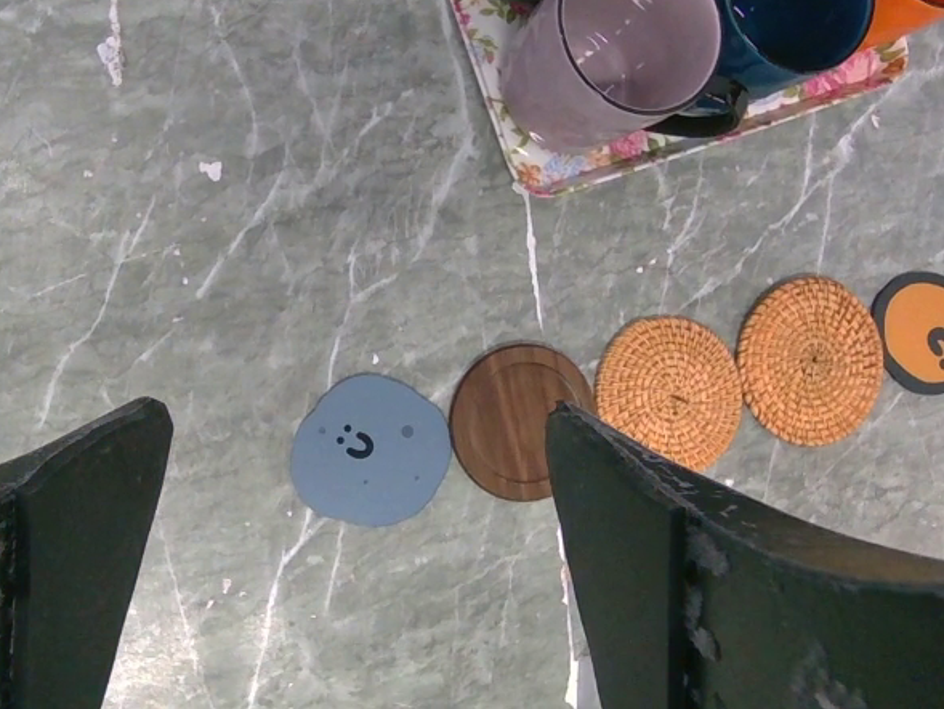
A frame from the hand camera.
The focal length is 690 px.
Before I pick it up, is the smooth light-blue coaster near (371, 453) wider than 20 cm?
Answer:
No
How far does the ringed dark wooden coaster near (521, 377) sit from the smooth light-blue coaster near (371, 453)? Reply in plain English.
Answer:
The distance separating the smooth light-blue coaster near (371, 453) and the ringed dark wooden coaster near (521, 377) is roughly 9.7 cm.
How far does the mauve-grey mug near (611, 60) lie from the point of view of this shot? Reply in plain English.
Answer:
Measured from the camera, the mauve-grey mug near (611, 60) is 38.7 cm away.
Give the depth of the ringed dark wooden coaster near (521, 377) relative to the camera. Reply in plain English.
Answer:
Looking through the camera, the ringed dark wooden coaster near (521, 377) is about 39.9 cm away.
